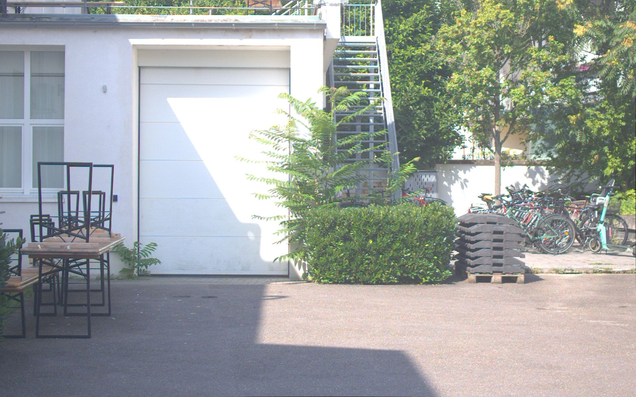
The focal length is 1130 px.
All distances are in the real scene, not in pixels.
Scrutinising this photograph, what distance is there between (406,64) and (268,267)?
1160 cm

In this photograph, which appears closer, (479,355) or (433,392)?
(433,392)

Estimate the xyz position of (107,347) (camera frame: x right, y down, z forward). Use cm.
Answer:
(-176, 128, 959)

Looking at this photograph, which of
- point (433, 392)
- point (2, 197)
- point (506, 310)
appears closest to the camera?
point (433, 392)

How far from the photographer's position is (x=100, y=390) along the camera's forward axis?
305 inches

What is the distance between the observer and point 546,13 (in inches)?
961

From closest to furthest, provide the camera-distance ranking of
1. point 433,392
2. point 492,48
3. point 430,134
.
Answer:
point 433,392
point 492,48
point 430,134

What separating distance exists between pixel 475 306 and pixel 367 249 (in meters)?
2.39

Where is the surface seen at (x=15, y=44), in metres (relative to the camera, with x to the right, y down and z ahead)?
(-4.65, -2.31, 17.55)

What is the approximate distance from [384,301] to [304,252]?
3540 millimetres

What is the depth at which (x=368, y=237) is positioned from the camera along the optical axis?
51.2 feet

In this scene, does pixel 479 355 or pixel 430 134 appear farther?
pixel 430 134

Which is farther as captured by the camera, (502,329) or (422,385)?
(502,329)

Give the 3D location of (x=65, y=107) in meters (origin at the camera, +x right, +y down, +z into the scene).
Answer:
(-4.05, -1.41, 18.33)

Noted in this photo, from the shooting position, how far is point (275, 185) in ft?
60.3

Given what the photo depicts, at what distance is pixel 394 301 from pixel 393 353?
413 centimetres

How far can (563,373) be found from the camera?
8.84 meters

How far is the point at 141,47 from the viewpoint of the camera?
692 inches

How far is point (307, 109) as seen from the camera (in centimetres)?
1765

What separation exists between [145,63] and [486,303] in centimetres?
714

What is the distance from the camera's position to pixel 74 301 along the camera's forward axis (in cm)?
1258

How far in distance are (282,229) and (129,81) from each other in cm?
340

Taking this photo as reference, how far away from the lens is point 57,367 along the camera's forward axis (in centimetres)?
868
